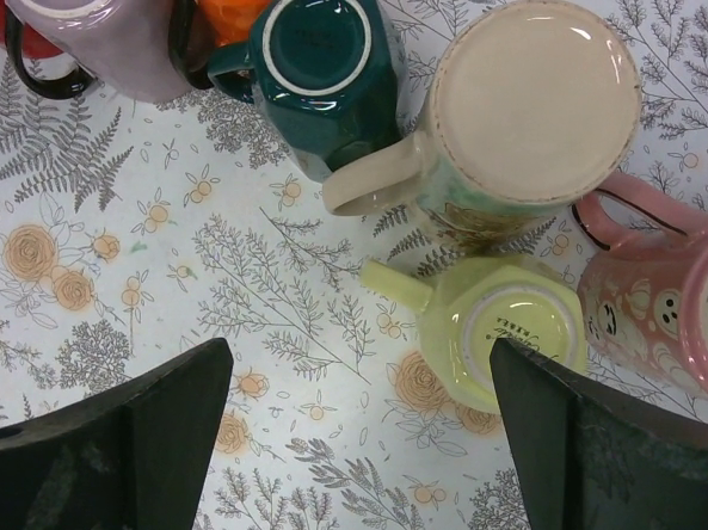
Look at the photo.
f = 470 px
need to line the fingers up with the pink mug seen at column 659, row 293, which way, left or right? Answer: right
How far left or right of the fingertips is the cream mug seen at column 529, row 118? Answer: right: 6.1 cm
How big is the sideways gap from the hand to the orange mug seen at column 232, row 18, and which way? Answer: left: 6.6 cm
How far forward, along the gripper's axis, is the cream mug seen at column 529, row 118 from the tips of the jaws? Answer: approximately 7.2 cm
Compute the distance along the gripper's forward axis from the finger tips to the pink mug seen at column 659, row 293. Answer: approximately 4.9 cm
